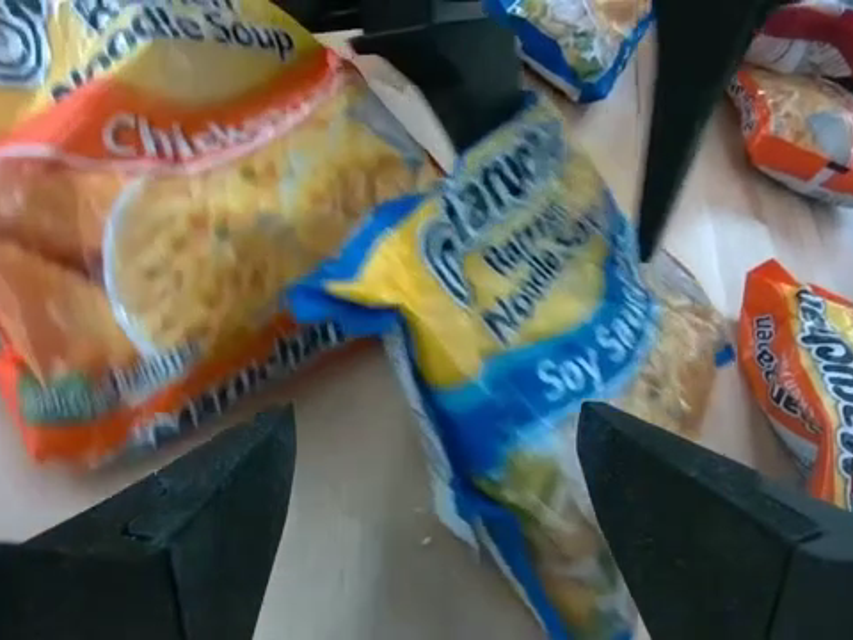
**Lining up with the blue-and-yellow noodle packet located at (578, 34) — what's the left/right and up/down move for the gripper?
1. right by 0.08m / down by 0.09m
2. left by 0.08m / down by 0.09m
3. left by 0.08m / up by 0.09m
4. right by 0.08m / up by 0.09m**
4. right by 0.08m / up by 0.09m

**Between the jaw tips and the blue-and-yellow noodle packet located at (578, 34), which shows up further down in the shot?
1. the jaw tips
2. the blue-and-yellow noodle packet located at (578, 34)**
1. the jaw tips

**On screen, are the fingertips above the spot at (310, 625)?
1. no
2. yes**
2. yes

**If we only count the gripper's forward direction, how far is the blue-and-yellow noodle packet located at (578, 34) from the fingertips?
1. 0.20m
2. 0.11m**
1. 0.20m

